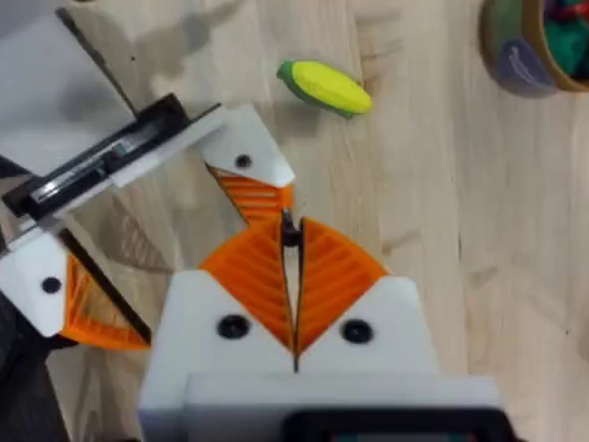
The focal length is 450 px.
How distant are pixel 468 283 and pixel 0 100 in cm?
48.1

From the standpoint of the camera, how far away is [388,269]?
0.49 m

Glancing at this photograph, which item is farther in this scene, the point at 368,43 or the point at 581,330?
the point at 581,330

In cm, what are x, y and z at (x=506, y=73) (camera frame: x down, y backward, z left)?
(-14.4, -43.8, -20.5)

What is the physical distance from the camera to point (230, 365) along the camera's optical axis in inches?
4.94

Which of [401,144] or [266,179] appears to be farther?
[401,144]

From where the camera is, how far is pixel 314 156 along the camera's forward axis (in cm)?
44.6

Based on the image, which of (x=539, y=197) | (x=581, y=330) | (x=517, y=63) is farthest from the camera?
(x=581, y=330)

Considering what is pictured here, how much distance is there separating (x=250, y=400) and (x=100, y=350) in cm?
40.4

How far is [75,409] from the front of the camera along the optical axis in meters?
0.46

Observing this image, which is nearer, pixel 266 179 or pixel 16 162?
pixel 16 162

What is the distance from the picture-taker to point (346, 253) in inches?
6.84

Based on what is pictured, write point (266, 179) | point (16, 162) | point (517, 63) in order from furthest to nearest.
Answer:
point (517, 63) > point (266, 179) > point (16, 162)

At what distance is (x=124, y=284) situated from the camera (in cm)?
44.0

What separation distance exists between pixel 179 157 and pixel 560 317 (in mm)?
483

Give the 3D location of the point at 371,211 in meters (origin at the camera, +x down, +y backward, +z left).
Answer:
(-0.010, -0.471, -0.080)

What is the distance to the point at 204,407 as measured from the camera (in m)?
0.10

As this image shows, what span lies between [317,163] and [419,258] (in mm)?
157

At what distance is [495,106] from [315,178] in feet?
0.67

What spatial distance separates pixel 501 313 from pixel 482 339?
37 mm

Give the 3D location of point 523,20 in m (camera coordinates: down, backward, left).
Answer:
(-0.168, -0.375, -0.191)

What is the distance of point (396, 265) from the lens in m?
0.49

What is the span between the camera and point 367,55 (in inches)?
17.02
